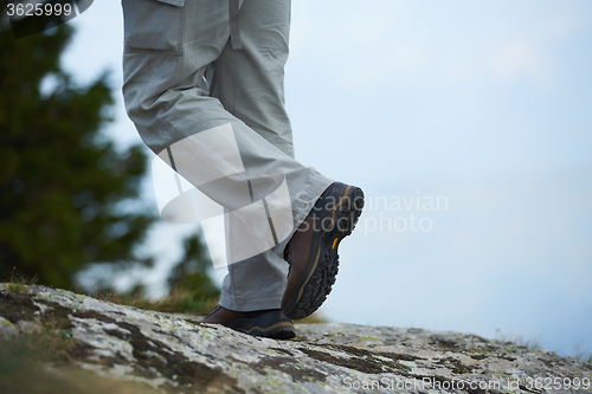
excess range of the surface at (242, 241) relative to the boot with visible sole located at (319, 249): 0.8 feet
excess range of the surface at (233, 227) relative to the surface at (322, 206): 0.8 feet
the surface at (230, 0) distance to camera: 5.2 feet
